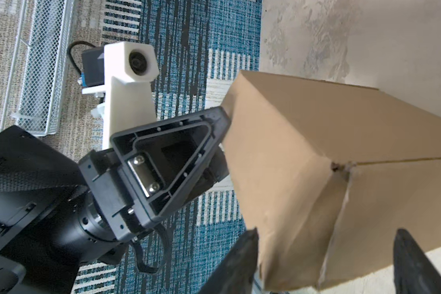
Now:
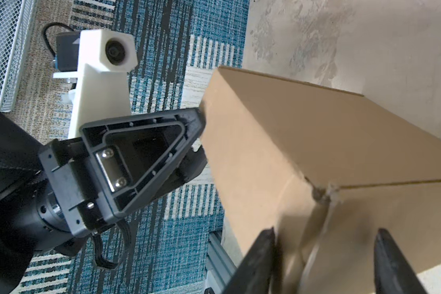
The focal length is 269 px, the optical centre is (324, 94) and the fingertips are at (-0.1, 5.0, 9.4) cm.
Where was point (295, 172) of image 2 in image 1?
[314, 150]
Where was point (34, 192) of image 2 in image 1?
[74, 207]
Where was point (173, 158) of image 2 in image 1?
[202, 158]
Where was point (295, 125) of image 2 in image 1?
[313, 117]
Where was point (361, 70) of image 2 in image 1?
[372, 66]
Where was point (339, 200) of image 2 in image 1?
[357, 173]
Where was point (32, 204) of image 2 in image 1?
[74, 218]
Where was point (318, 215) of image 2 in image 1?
[338, 185]
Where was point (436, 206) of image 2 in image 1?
out of view
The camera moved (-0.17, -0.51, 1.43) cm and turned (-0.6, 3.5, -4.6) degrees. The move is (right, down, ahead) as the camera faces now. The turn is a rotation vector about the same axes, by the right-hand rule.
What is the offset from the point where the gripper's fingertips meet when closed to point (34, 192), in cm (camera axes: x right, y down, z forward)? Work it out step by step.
Match in image 1: (74, 207)
Lens distortion: small
Without the rotation = (74, 207) rotated by (0.6, -3.5, 4.6) degrees = (34, 188)
Parallax in y = 188 - 192 = -4 px, too small to triangulate
Depth ≈ 21.6 cm
Right of the camera ≈ -23.4 cm
Down from the camera ≈ 7.4 cm
Offset = (right, down, depth) - fingertips = (-23.4, 7.4, 21.6) - (-0.1, 5.0, 9.4) = (-23.3, 2.4, 12.2) cm
Would the fingertips close on that exact spot? no
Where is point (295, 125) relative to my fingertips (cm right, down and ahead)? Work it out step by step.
Match in image 1: (313, 117)
Lens distortion: small
Without the rotation = (313, 117) rotated by (0.6, -3.5, 4.6) degrees = (295, 113)
Parallax in y = 113 - 125 = -12 px
Pixels from centre = 113 - 94 = 19 px
Depth = (focal length · move down - pixels from centre · move ahead) / parallax = (269 · (-0.51) - 19 · 1.43) / (-12) = (-137.19 - 27.17) / (-12) = -164.36 / (-12) = 13.7 cm
Right of the camera = (x - centre x) · depth / focal length = (295 - 324) · 13.7 / 269 = -1.5 cm
Down from the camera = (y - centre y) · depth / focal length = (125 - 94) · 13.7 / 269 = 1.6 cm
Offset = (right, down, depth) - fingertips = (-1.5, 1.6, 13.7) - (-0.1, 5.0, 9.4) = (-1.4, -3.4, 4.3) cm
Would the fingertips close on that exact spot? no
